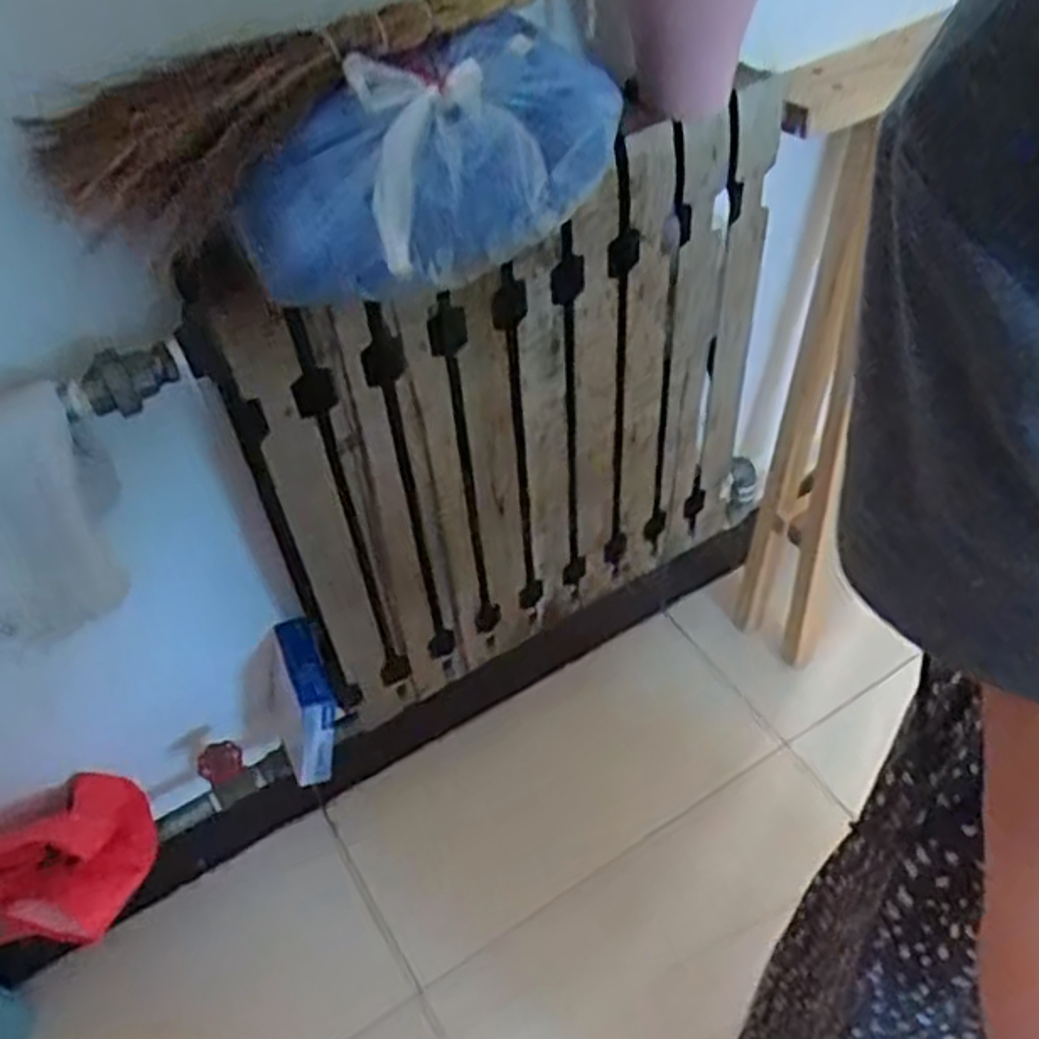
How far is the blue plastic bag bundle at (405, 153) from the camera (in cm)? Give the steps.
Edges: (235, 217), (623, 109)
Actual span ~ 28.4 cm
Span in pixels = sqrt((623 - 235)**2 + (217 - 109)**2) = 403 px
Focal length ~ 980 px
Depth = focal length * actual span / span in pixels = 980 * 28.4 / 403 = 69.1 cm
